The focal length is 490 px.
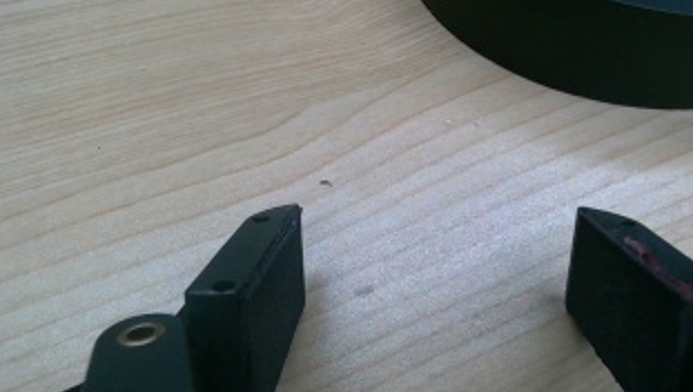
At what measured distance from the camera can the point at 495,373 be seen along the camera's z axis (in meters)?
0.095

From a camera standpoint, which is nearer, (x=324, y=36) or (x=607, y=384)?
(x=607, y=384)

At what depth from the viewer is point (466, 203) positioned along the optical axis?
0.385ft

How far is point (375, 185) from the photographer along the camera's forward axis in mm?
122

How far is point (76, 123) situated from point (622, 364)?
0.144m

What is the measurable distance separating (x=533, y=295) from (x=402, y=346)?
32 mm

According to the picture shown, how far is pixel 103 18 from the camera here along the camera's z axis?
164 millimetres

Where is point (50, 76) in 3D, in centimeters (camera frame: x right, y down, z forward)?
(-8.6, -3.5, 15.1)

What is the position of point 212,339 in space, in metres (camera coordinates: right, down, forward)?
(-0.018, 0.020, 0.068)

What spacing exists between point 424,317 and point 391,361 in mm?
12

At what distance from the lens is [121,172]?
13.0cm

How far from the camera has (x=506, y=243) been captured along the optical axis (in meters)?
0.111

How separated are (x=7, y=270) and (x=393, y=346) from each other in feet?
0.295

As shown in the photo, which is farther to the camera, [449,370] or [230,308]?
[449,370]

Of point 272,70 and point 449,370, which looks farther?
point 272,70

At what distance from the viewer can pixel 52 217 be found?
12.4 centimetres

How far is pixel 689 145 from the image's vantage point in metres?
0.122

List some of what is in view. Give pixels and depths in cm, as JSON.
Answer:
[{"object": "tray wall", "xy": [629, 43], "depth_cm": 11.4}]
